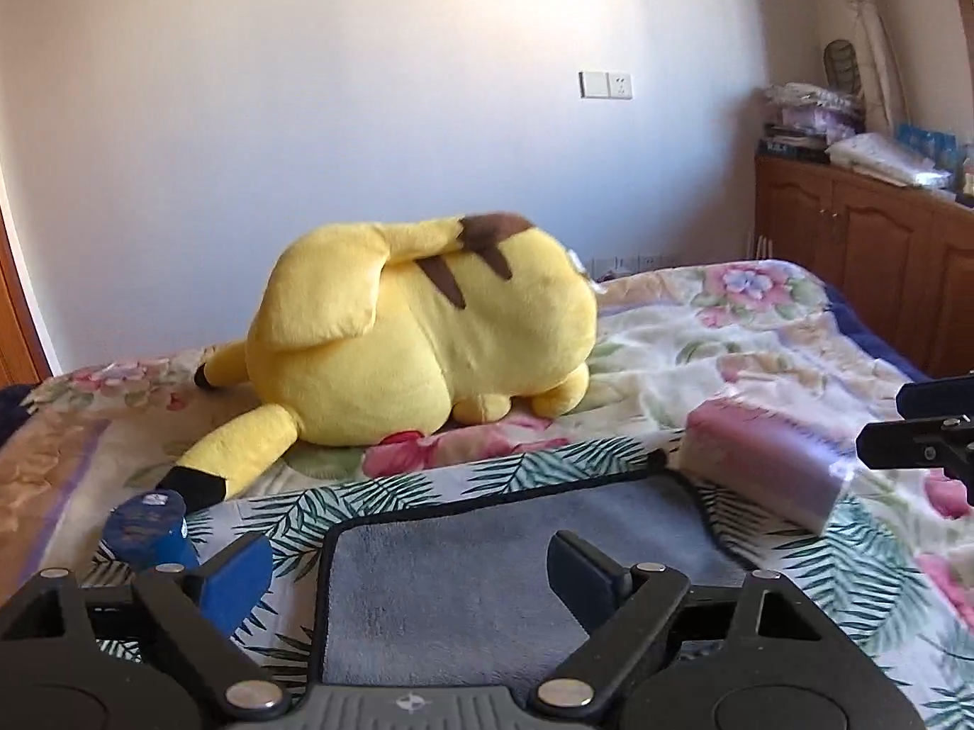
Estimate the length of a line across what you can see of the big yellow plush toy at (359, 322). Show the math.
True span ≈ 22.5 cm
Opposite edges: (334, 224), (389, 437)
Span in pixels = √((389 − 334)² + (437 − 224)²) = 220 px
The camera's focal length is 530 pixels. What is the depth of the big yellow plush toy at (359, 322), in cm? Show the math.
Depth = focal length × true span ÷ span in pixels = 530 × 22.5 ÷ 220 = 54.2 cm
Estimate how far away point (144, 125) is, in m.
1.20
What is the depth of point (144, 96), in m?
1.16
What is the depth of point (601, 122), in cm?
131.4
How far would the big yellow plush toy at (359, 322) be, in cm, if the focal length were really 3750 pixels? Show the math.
Depth = focal length × true span ÷ span in pixels = 3750 × 22.5 ÷ 220 = 383.5 cm
